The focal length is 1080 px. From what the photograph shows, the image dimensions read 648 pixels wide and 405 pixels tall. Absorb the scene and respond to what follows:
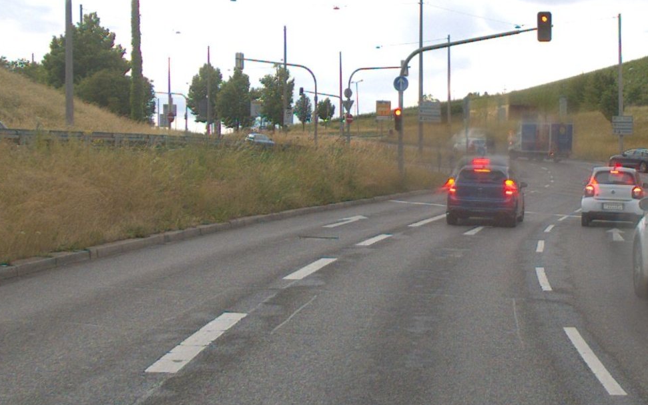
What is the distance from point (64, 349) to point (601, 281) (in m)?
7.85

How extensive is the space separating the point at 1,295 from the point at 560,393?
669 cm

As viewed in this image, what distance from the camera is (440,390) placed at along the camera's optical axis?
735 centimetres

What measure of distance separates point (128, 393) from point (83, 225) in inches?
384

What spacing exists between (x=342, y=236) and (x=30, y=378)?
46.6 ft

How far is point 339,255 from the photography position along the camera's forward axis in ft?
55.3

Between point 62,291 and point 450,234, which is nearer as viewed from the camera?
point 62,291

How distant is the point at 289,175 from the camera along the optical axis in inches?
1171

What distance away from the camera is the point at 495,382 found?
776cm

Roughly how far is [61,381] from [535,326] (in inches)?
183

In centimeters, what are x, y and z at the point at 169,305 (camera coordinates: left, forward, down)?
(160, 1144, 102)

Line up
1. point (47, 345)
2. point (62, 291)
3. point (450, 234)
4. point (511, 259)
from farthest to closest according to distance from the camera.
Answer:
point (450, 234), point (511, 259), point (62, 291), point (47, 345)

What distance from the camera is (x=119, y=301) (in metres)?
11.5

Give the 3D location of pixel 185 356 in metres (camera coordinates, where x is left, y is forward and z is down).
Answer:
(1.07, 8.48, 1.13)

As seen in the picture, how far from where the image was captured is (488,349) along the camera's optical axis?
29.7ft

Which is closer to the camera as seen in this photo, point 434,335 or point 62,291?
point 434,335

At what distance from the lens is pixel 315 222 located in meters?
25.5

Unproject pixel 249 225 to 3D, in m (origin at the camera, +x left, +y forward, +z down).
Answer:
(1.62, 23.78, 0.47)

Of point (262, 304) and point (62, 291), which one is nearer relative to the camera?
point (262, 304)

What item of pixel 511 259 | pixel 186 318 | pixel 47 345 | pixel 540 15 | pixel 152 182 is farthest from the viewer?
pixel 540 15

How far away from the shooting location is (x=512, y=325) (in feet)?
33.9

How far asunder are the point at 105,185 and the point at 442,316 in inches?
400

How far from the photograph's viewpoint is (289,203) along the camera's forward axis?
2853cm
